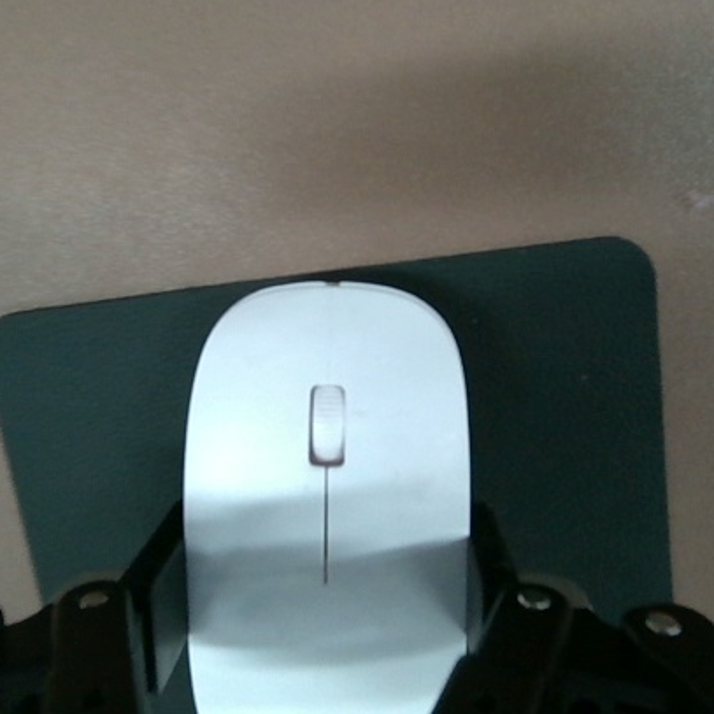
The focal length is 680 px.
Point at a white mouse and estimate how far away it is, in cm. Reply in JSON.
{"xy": [327, 486], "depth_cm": 12.6}
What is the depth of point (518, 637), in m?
0.102
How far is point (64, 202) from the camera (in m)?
0.158
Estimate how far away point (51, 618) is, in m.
0.112
